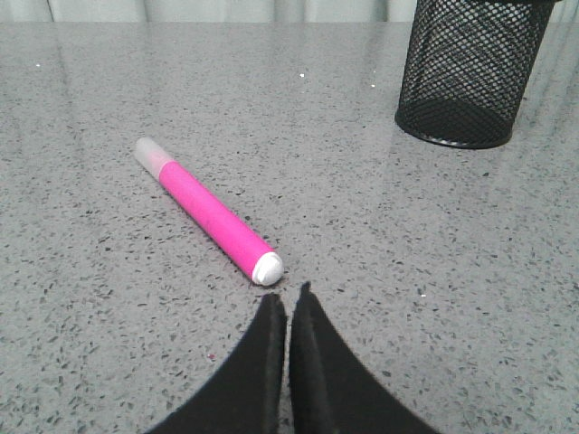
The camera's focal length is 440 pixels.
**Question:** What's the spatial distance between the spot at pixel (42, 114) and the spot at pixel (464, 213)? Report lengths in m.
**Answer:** 0.289 m

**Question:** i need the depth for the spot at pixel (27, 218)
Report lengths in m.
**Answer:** 0.221 m

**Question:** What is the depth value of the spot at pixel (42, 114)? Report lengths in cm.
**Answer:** 32.0 cm

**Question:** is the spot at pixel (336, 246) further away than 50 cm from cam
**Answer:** No

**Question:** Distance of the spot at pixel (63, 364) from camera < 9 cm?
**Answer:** No

